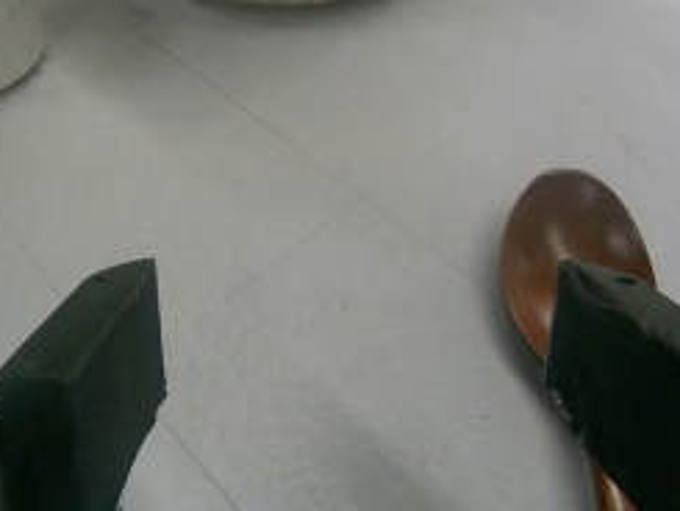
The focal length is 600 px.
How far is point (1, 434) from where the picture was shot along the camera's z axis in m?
0.07

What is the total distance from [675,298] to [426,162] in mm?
86

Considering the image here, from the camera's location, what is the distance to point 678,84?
9.49 inches

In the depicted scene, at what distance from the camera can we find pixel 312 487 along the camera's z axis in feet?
0.47

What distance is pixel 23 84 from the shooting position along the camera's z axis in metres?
0.23

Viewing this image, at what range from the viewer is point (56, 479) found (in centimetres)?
6.7

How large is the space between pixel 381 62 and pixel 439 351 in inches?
5.00

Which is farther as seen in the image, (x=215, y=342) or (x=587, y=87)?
(x=587, y=87)

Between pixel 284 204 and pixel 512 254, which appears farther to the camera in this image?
pixel 284 204

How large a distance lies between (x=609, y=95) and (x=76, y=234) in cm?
19.8

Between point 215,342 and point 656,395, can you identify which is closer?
point 656,395

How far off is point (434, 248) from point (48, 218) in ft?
0.40

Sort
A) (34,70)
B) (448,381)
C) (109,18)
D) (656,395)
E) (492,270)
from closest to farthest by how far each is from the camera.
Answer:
(656,395)
(448,381)
(492,270)
(34,70)
(109,18)

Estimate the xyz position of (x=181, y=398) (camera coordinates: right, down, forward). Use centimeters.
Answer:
(-4.1, 3.7, 15.4)

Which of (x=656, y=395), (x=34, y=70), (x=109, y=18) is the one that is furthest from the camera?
(x=109, y=18)

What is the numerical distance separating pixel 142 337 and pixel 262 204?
112mm

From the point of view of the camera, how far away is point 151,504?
138mm

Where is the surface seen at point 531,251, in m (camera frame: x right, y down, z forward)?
(0.052, -0.001, 0.169)

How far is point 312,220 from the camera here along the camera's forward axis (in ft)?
0.63

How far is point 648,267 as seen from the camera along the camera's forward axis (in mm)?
169

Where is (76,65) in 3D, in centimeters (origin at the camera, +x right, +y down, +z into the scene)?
(-10.5, -7.6, 23.4)

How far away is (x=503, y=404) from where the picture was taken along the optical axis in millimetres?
158
